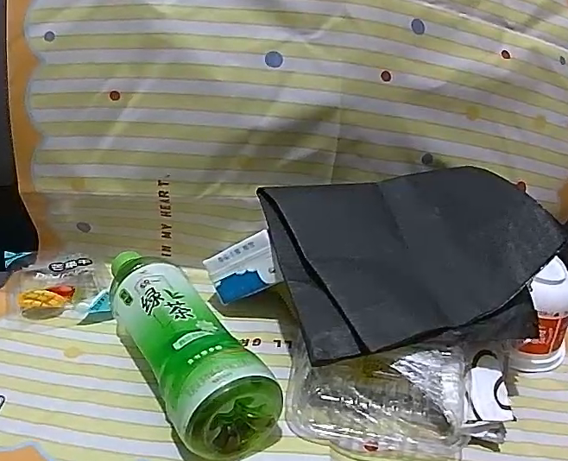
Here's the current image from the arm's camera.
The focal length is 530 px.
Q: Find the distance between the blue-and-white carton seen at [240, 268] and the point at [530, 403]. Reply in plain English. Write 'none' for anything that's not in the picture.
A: It comes to 0.274 m.
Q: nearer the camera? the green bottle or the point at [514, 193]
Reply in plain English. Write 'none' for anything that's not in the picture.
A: The green bottle, it seems.
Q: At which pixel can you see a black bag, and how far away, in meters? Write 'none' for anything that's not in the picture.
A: [400, 263], 0.391 m
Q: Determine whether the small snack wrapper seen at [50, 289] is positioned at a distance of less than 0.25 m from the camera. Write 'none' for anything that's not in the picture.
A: no
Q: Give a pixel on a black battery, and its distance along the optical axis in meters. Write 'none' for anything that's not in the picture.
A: none
